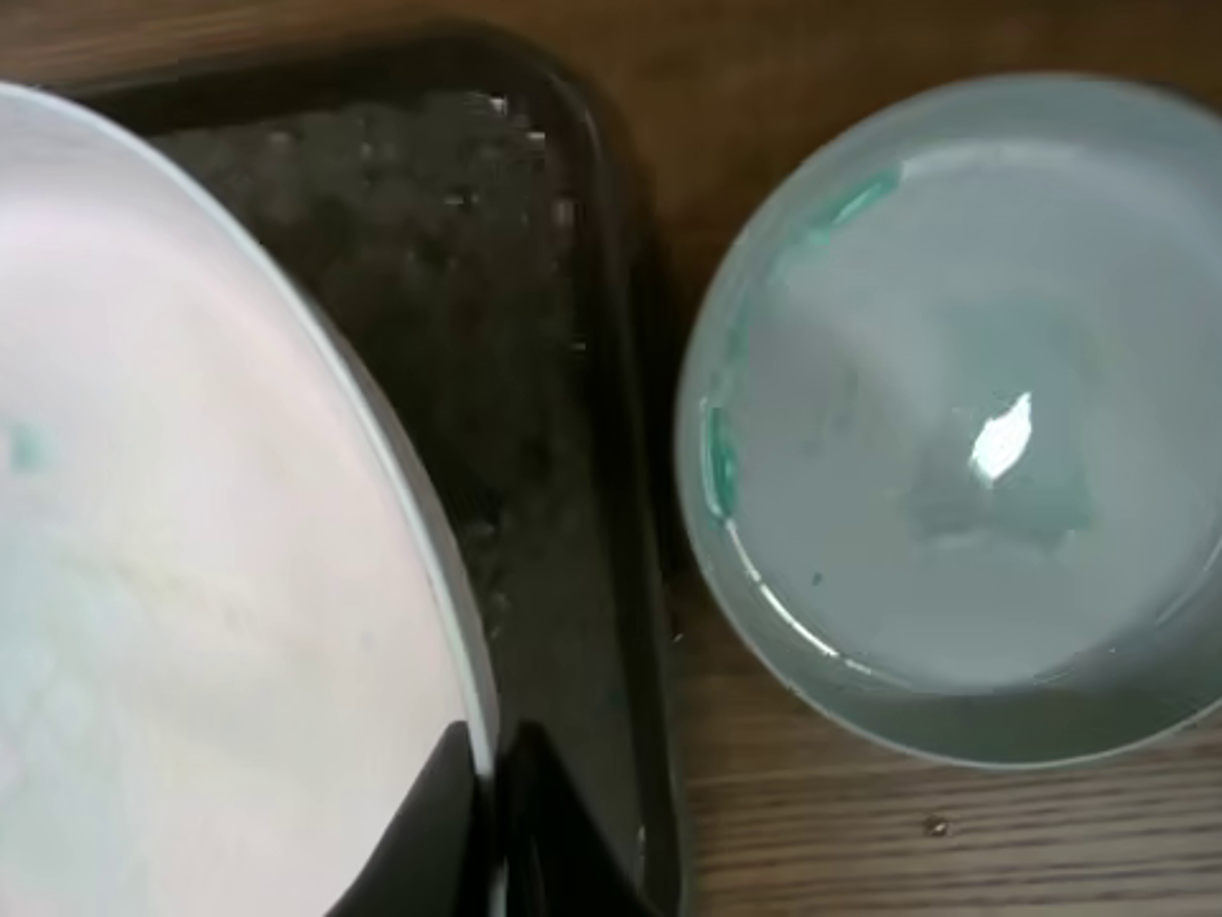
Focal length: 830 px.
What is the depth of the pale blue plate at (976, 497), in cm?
23.1
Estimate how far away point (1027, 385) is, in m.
0.241
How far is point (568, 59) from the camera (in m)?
0.249
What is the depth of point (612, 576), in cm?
25.3
